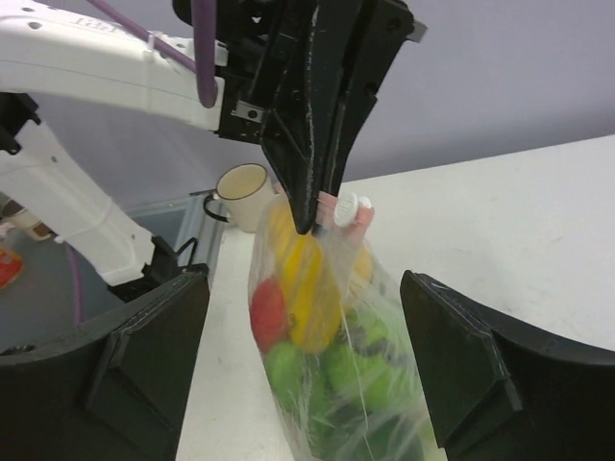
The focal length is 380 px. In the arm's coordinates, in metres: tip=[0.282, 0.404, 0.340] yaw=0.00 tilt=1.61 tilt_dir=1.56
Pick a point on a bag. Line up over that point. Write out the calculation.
Bag: at (384, 384)
Spot straight below the gripper: (339, 390)
Error right in the picture ≈ 0.028 m
Error up in the picture ≈ 0.004 m
Picture right, in the arm's axes = (cos(yaw), sin(yaw)) = (cos(0.00), sin(0.00)) = (1.000, 0.000)
Picture up, in the arm's axes = (-sin(yaw), cos(yaw)) = (0.000, 1.000)
Move = error right × picture right + error up × picture up = 0.028 × (1.000, 0.000) + 0.004 × (0.000, 1.000) = (0.028, 0.004) m
New position = tip + move = (0.282, 0.404) + (0.028, 0.004) = (0.310, 0.408) m
Distance to move = √(0.028² + 0.004²) = 0.028 m
Lined up already (within 0.02 m)? 0.028 ≥ 0.02, so no
